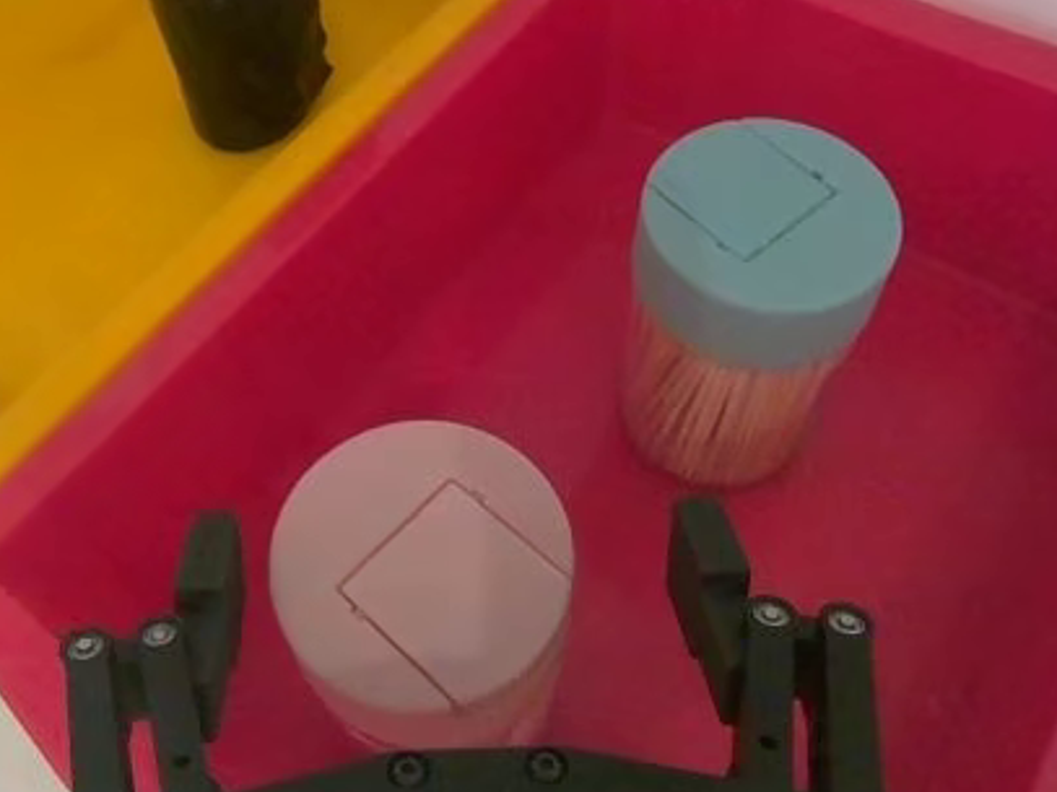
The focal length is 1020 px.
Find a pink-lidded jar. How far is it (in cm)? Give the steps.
Pixel: (422, 580)
Edges: (271, 584), (572, 584)
Span in pixels = 572 − 271 = 301 px
Actual span ≈ 5.3 cm
Depth = focal length × actual span / span in pixels = 1020 × 5.3 / 301 = 18.0 cm
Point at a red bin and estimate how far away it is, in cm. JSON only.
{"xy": [1032, 310], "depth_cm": 29.8}
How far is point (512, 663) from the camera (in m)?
0.171
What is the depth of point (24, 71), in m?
0.387
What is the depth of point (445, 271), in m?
0.316
